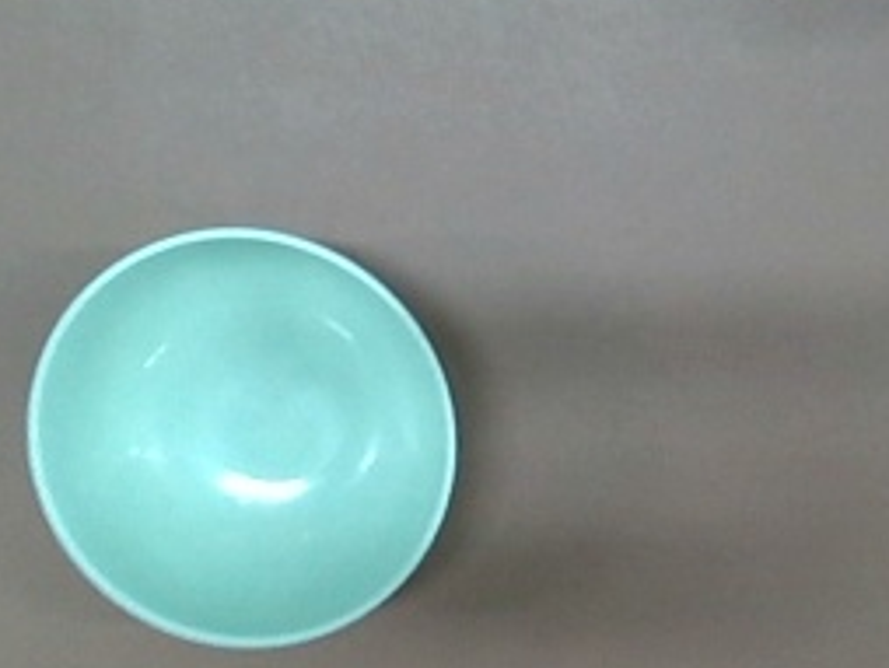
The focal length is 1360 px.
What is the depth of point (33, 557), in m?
0.49
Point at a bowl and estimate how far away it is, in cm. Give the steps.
Position in the image: (239, 421)
Endpoints: (29, 437), (453, 437)
Size in pixels = 453 - 29 = 424 px
Real size ≈ 13.6 cm
Depth = focal length · real size / size in pixels = 1360 · 13.6 / 424 = 43.6 cm
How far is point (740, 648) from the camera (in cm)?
48.9
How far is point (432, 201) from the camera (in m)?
0.46
